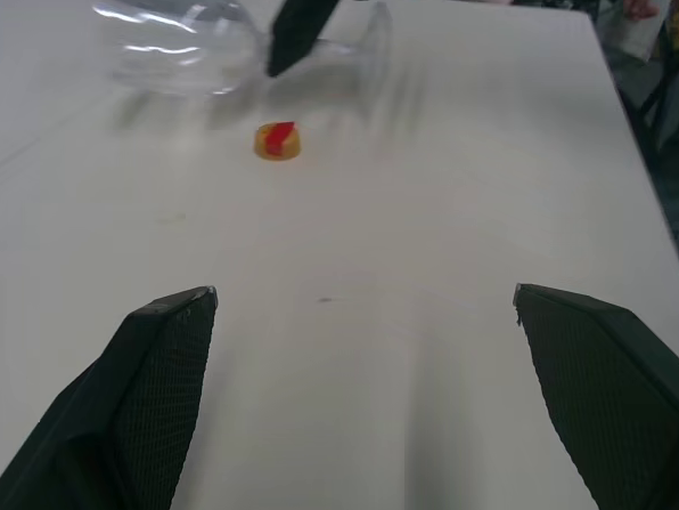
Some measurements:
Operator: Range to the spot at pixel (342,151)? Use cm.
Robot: In camera coordinates, the spot at pixel (342,151) has a depth of 29.5 cm.
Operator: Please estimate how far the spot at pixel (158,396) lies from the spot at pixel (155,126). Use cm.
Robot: Straight-line distance, the spot at pixel (158,396) to the spot at pixel (155,126): 27.5 cm.
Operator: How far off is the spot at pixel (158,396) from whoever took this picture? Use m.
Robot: Along the camera's viewing axis, the spot at pixel (158,396) is 0.069 m out.
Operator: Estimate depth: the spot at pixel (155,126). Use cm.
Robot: The estimated depth of the spot at pixel (155,126) from the camera is 30.2 cm.
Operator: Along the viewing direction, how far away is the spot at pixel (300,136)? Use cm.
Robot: In camera coordinates, the spot at pixel (300,136) has a depth of 30.3 cm.
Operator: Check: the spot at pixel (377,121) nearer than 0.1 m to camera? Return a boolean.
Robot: false
